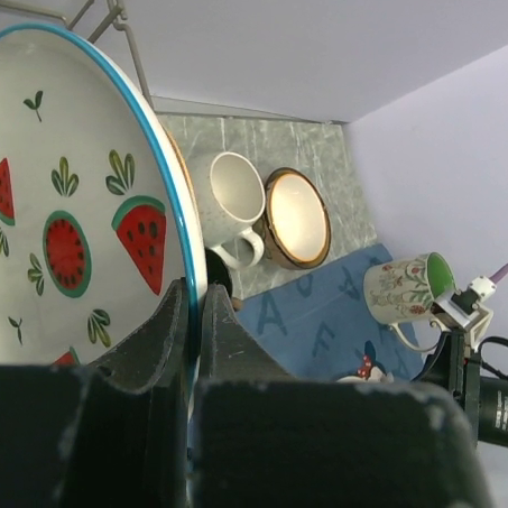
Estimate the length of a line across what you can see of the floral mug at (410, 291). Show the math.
Real size ~ 14.5 cm
Opposite edges: (367, 303), (453, 281)
Size in pixels = sqrt((453 - 367)**2 + (303 - 281)**2) = 89 px
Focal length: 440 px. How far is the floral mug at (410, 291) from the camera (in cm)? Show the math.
Distance = focal length * real size / size in pixels = 440 * 14.5 / 89 = 71.7 cm
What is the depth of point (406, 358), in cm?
76.0
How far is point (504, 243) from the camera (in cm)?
71.0
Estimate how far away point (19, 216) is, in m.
0.223
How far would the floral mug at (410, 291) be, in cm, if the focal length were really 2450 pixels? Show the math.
Distance = focal length * real size / size in pixels = 2450 * 14.5 / 89 = 399.2 cm
